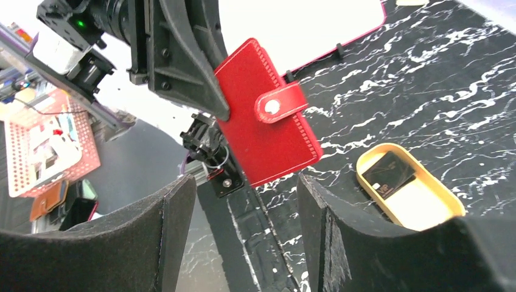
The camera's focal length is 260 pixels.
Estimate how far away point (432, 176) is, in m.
0.472
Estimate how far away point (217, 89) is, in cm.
22.0
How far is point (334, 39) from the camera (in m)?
0.692
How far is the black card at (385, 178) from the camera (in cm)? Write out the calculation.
True size ≈ 8.0 cm
Opposite edges: (374, 188), (405, 162)
Size in the image = √((405 − 374)² + (188 − 162)²) = 40 px
Distance from the camera = focal length × true size / size in the image = 260 × 8.0 / 40 = 52.0 cm
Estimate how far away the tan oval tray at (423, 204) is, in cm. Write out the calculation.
True size ≈ 11.2 cm
Opposite edges: (385, 212), (427, 171)
Size in the image = √((427 − 385)² + (212 − 171)²) = 59 px
Distance from the camera = focal length × true size / size in the image = 260 × 11.2 / 59 = 49.4 cm
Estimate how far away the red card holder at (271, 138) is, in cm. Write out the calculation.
True size ≈ 10.3 cm
Opposite edges: (233, 53), (292, 172)
Size in the image = √((292 − 233)² + (172 − 53)²) = 133 px
Distance from the camera = focal length × true size / size in the image = 260 × 10.3 / 133 = 20.1 cm
